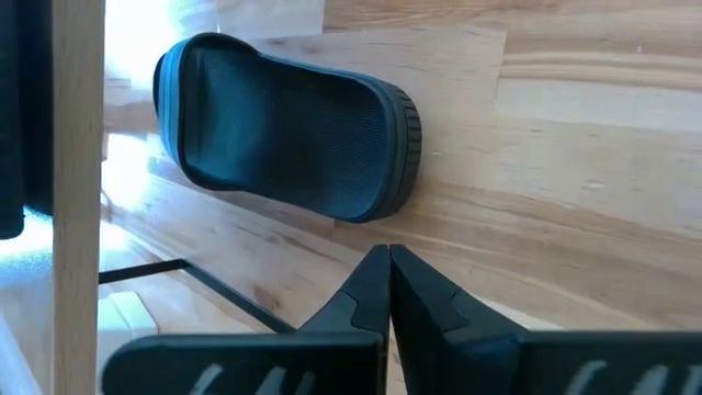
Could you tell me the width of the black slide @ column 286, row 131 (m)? It's about 0.084 m across.
